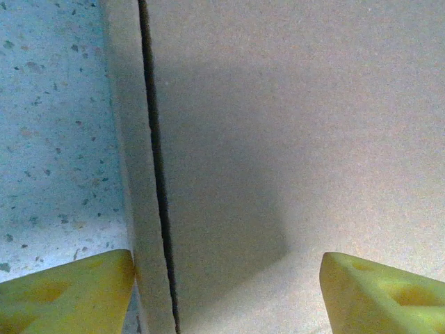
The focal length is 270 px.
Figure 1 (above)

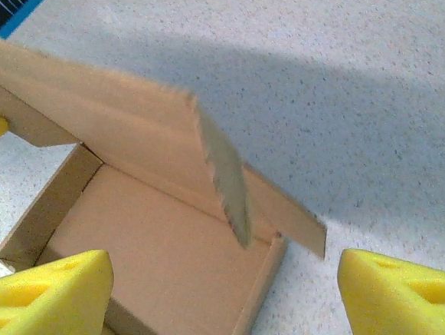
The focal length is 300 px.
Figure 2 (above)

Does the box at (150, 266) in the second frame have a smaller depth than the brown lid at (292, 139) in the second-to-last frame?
No

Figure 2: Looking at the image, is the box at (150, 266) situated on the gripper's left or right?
Left

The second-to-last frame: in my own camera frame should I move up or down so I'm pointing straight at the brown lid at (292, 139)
Up

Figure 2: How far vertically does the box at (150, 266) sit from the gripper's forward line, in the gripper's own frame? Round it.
Down by 18 cm

